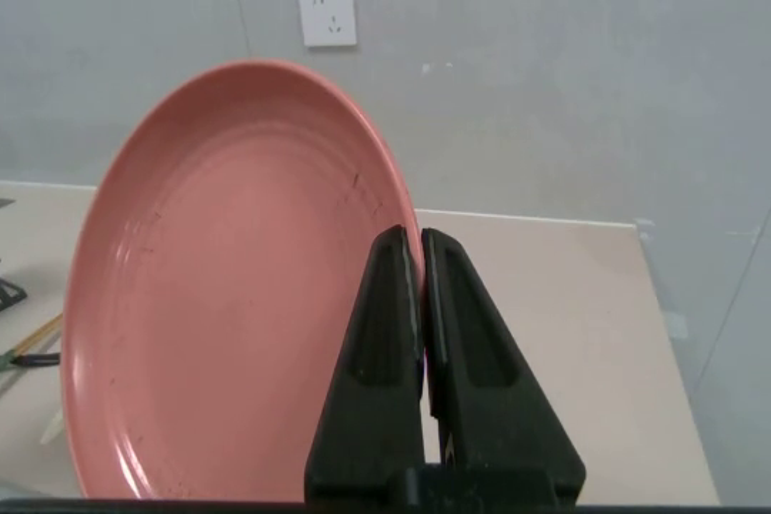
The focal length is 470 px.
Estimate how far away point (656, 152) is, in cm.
64.9
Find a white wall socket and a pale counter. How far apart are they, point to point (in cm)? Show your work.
White wall socket: at (330, 22), depth ≈ 67.9 cm
Pale counter: at (570, 314), depth ≈ 60.6 cm
Gap in the image plane ≈ 52.7 cm
Depth gap = 67.9 − 60.6 = 7.3 cm
Straight-line distance = √(gap in the image plane² + depth gap²) = √(52.7² + 7.3²) = 53.2 cm
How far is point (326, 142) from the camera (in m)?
0.155
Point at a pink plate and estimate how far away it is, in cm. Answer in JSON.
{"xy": [212, 286], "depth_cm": 18.1}
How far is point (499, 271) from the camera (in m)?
0.694
